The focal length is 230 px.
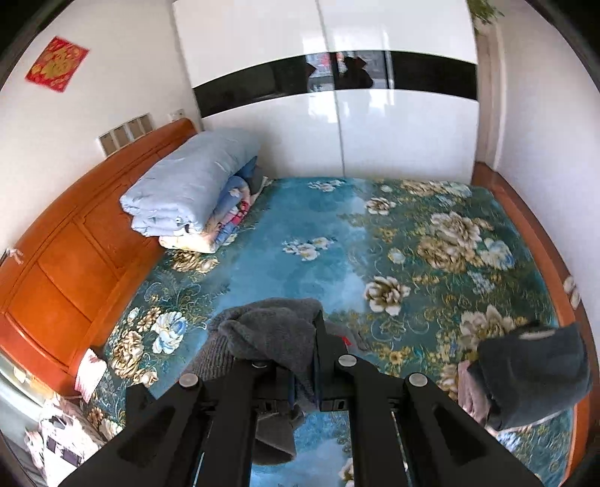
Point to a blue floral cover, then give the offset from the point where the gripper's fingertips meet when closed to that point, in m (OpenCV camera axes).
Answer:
(337, 239), offset (0.164, -0.112, 0.851)

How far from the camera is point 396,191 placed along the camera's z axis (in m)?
1.181

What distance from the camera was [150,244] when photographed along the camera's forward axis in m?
1.068

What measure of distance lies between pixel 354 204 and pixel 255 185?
59.0cm

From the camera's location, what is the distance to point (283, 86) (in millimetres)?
1252

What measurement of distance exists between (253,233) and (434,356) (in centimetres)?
94.0

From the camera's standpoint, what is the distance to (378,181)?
4.233ft

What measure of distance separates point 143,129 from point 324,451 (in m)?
1.766

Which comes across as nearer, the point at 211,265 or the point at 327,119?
the point at 211,265

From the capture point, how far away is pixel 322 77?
1.159 m

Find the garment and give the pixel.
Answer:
(269, 337)

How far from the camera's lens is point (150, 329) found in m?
0.794

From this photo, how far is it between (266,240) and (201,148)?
22.76 inches

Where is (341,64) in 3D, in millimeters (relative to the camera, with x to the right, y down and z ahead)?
(269, -1231, 1068)

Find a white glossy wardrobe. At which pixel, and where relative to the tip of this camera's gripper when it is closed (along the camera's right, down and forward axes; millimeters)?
[375,123], offset (513, -939, 1179)

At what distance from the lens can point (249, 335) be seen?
0.317 ft

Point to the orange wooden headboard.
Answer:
(67, 262)

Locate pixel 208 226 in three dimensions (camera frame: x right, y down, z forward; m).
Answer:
(-0.415, -0.141, 0.998)

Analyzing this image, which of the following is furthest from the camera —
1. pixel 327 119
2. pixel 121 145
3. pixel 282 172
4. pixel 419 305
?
pixel 282 172

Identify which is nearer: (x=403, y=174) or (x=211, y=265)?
(x=211, y=265)

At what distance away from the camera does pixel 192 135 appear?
1334mm
